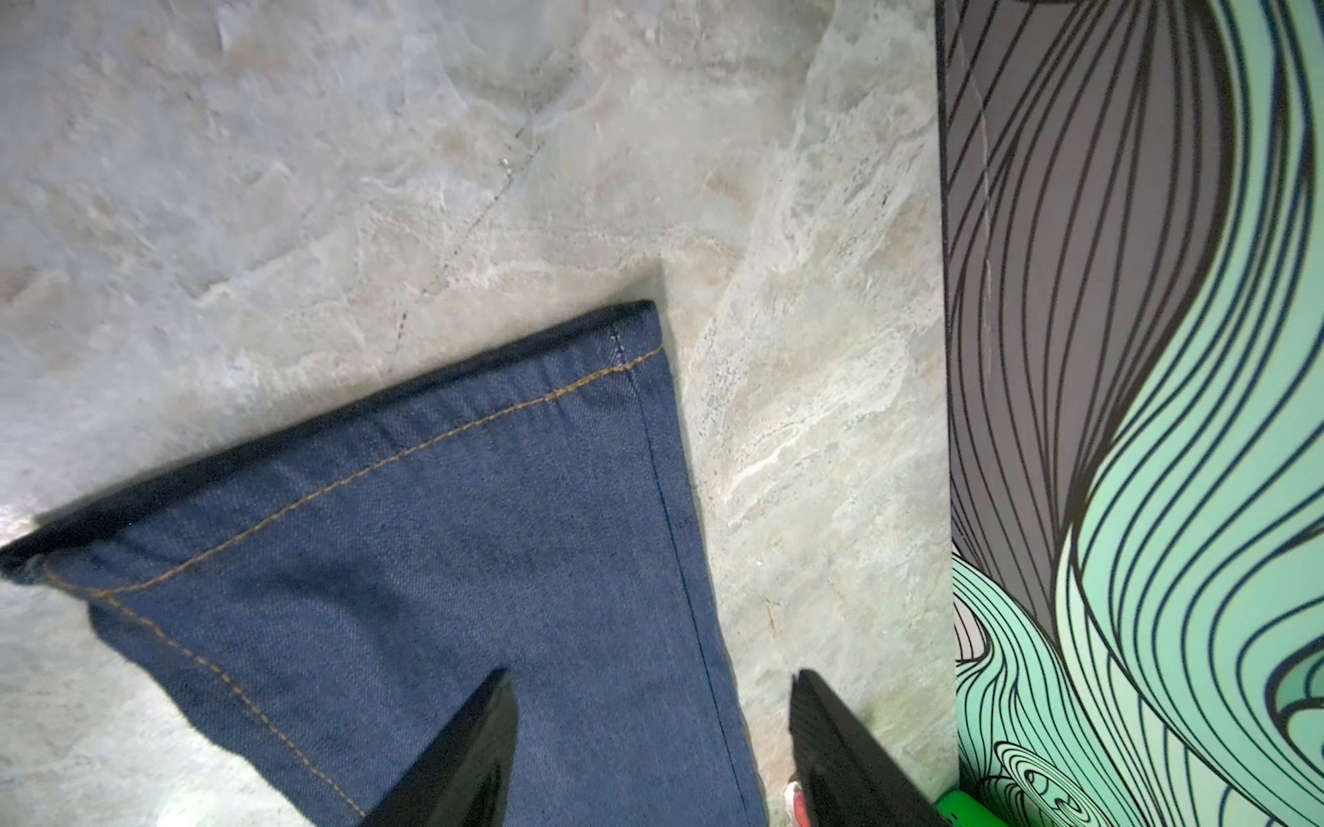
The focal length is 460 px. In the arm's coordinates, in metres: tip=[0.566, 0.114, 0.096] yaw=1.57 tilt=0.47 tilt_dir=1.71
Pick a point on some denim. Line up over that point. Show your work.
Denim: at (462, 529)
Spot straight below the gripper: (540, 495)
Offset right in the picture: about -0.026 m
Offset up in the picture: about -0.005 m
Picture right, in the arm's axes = (cos(yaw), sin(yaw)) = (cos(1.57), sin(1.57)) = (0.001, 1.000)
Picture up, in the arm's axes = (-sin(yaw), cos(yaw)) = (-1.000, 0.001)
Move = offset right * picture right + offset up * picture up = -0.026 * (0.001, 1.000) + (-0.005) * (-1.000, 0.001) = (0.005, -0.026) m
Goal = tip + move = (0.566, 0.114) + (0.005, -0.026) = (0.571, 0.088) m
Distance to move = sqrt(0.005^2 + (-0.026)^2) = 0.026 m
Lined up already (within 0.02 m)? 0.026 >= 0.02, so no
